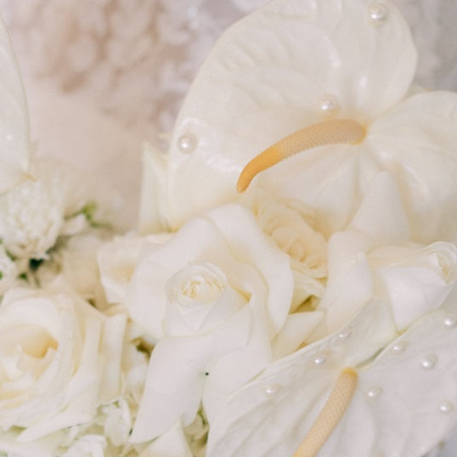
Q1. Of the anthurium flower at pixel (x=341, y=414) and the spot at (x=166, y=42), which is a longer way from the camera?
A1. spot at (x=166, y=42)

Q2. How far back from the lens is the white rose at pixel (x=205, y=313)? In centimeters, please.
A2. 44

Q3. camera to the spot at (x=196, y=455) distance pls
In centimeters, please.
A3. 50

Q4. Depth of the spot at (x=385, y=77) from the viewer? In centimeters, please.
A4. 50

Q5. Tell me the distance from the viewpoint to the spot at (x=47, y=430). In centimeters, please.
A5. 47

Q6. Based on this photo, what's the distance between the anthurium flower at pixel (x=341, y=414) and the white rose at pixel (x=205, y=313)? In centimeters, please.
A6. 7

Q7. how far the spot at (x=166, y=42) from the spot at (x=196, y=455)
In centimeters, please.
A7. 27

